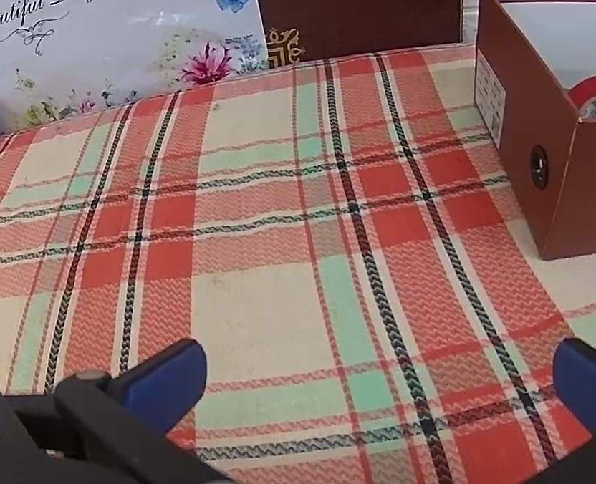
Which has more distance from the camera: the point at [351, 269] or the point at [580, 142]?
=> the point at [351, 269]
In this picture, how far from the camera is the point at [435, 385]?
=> roughly 26.0 centimetres
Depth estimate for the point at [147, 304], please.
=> roughly 33.1 centimetres
